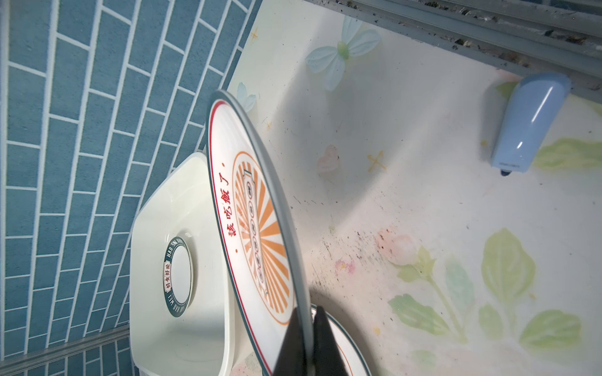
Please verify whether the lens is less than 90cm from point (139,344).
Yep.

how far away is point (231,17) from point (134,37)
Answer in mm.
Just about 176mm.

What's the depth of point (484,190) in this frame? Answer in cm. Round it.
18cm.

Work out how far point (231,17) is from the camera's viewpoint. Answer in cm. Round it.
42cm or so.

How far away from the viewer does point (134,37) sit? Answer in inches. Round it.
Roughly 14in.

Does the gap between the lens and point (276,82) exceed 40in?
Nope.

